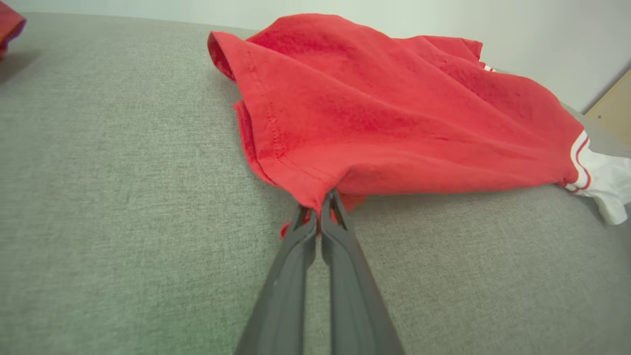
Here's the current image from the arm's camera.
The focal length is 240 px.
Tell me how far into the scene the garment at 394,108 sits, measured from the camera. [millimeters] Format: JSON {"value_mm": 191}
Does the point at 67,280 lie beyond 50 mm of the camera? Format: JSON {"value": true}
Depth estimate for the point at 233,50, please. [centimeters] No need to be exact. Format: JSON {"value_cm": 17}
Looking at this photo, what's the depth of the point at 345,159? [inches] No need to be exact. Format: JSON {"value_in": 6}
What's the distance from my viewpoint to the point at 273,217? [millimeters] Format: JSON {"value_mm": 129}
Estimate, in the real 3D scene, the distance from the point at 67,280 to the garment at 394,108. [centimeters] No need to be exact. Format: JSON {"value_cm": 21}
